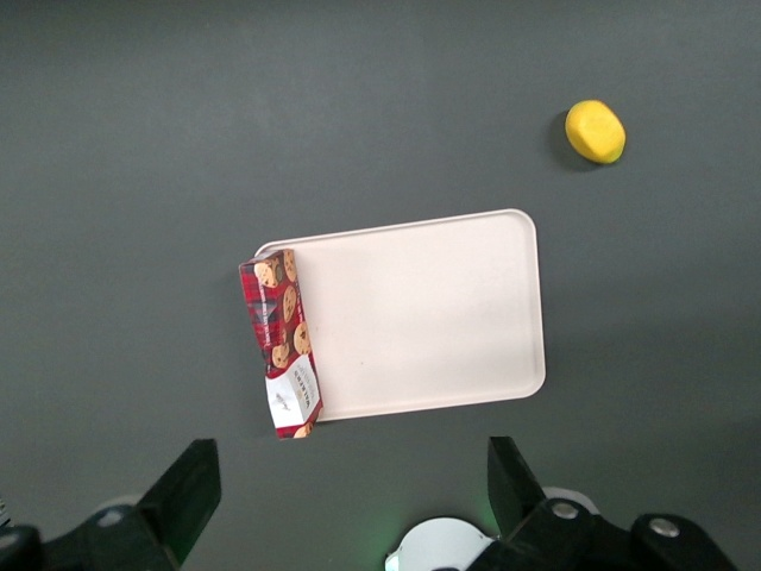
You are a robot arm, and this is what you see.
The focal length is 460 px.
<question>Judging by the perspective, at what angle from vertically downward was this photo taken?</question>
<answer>about 13 degrees</answer>
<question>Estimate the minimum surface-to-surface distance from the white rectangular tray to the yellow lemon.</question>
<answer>about 9 cm</answer>
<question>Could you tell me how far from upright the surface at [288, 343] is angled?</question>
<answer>about 13 degrees</answer>
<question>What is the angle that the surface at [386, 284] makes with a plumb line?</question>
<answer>about 89 degrees</answer>
